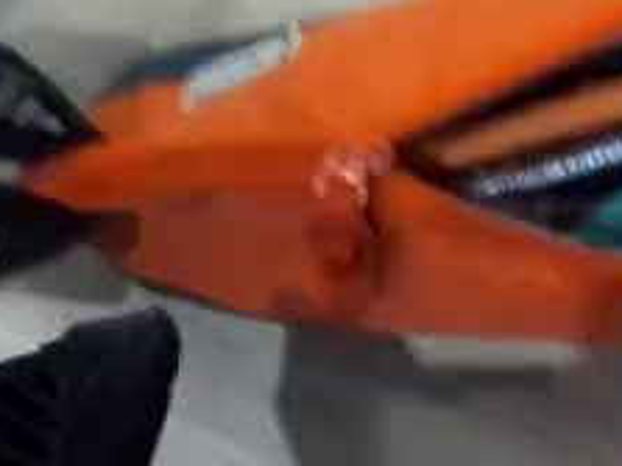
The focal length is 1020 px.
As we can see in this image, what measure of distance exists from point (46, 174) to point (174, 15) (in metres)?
0.105

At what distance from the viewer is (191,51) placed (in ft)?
1.111

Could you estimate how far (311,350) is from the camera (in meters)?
0.332

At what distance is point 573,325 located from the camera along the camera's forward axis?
0.234m

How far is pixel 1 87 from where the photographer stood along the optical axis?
10.24 inches

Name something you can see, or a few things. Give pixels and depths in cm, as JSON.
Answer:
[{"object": "orange stick", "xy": [573, 115], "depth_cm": 25.7}, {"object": "small oblong orange fabric pouch", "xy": [472, 166], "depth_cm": 26.4}]

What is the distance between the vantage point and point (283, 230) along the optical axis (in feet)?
0.839

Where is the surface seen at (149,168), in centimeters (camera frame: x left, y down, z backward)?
(3.9, -1.5, -25.3)

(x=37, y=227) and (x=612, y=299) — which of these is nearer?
(x=612, y=299)

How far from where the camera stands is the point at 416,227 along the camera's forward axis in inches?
9.11

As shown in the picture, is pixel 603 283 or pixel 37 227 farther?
pixel 37 227

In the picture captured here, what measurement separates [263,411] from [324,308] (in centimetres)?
7.8

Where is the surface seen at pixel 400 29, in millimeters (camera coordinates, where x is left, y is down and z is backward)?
(-22, -50, -254)

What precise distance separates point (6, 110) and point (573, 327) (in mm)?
148

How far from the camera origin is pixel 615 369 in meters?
0.303

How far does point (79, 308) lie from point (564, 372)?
165mm

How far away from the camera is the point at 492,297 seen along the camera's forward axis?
23.7 cm

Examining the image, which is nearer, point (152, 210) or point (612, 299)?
point (612, 299)
